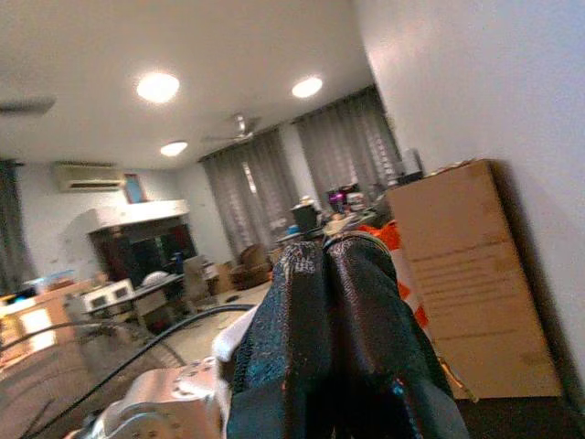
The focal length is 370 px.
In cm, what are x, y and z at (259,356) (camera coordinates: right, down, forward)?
(-0.5, 2.3, 6.1)

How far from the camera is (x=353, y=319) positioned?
6.4cm

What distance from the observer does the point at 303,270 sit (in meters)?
0.074

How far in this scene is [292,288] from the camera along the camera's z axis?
0.068m

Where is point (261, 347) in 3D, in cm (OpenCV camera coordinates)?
(-0.5, 2.2, 6.2)

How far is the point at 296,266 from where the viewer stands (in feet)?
0.245

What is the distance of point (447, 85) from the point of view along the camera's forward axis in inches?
34.32

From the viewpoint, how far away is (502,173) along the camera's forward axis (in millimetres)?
712

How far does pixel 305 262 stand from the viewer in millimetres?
77

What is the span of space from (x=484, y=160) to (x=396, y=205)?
0.601ft

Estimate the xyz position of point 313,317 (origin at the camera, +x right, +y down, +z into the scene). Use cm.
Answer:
(0.4, 1.7, 6.3)

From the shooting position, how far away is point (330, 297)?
73 millimetres

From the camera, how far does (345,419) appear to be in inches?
2.39
